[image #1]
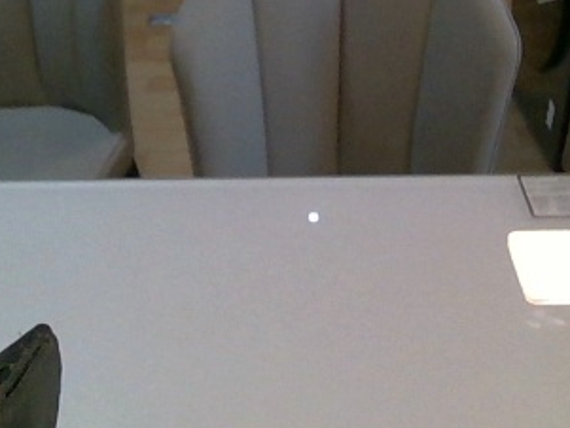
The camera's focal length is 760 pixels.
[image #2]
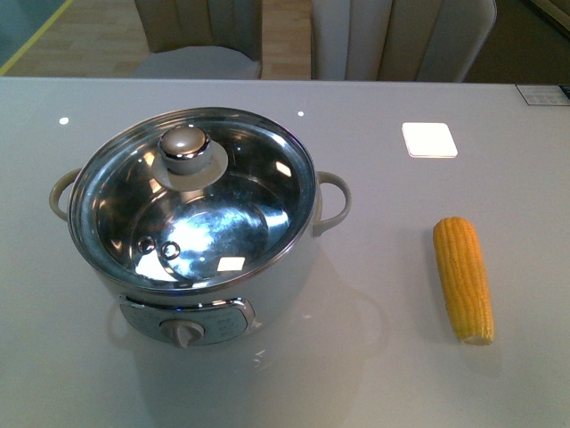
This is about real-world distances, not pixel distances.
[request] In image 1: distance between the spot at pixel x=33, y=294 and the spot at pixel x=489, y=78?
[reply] 67.4 centimetres.
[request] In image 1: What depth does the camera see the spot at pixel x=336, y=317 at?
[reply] 62.5 centimetres.
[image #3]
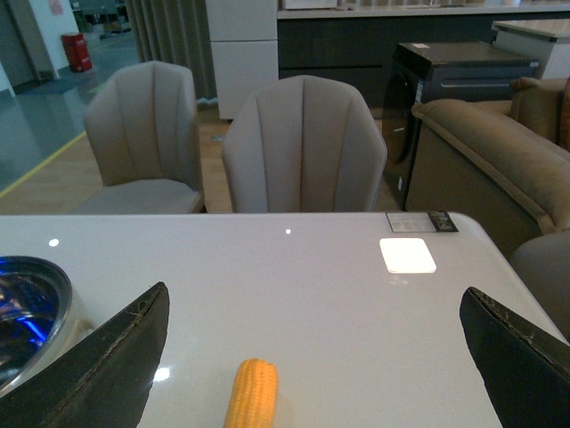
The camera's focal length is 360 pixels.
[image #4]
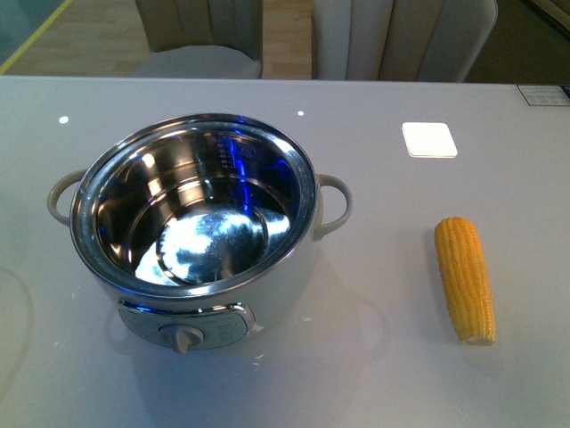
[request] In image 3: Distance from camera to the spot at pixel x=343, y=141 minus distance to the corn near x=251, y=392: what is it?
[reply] 68.8 centimetres.
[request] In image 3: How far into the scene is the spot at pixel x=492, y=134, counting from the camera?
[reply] 123.5 centimetres.
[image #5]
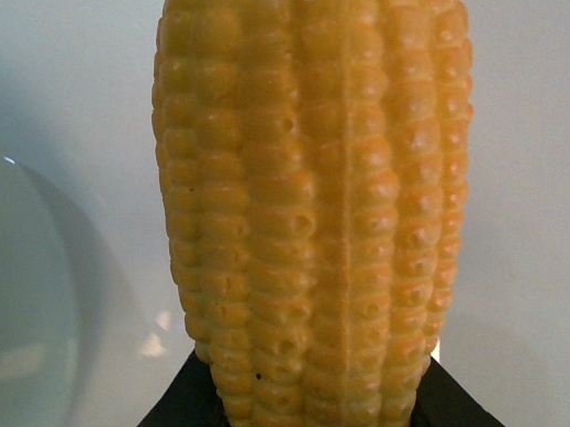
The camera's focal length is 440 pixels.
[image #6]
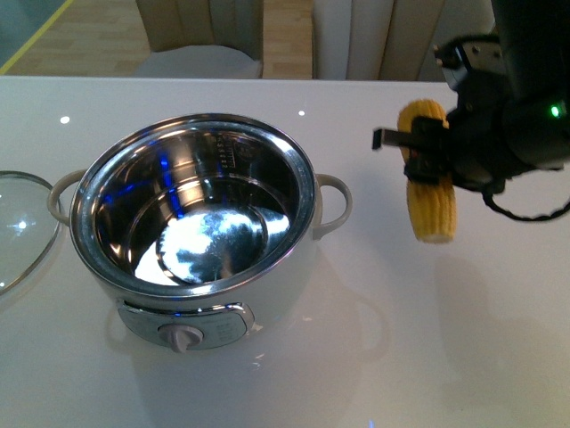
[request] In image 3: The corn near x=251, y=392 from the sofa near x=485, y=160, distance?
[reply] 117.9 centimetres.
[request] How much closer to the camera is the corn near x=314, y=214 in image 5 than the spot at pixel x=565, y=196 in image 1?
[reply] 68.9 centimetres.
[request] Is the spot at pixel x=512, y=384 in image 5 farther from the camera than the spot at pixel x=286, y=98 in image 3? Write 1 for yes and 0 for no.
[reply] 0
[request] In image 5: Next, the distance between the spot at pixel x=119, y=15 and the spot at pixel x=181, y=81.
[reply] 21.9 centimetres.
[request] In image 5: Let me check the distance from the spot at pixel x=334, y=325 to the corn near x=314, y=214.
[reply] 1.6 centimetres.
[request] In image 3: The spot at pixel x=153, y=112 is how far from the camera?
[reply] 134.8 centimetres.
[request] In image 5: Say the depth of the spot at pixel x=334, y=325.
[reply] 6.1 centimetres.
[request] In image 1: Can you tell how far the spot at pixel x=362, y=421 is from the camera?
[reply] 53.2 centimetres.
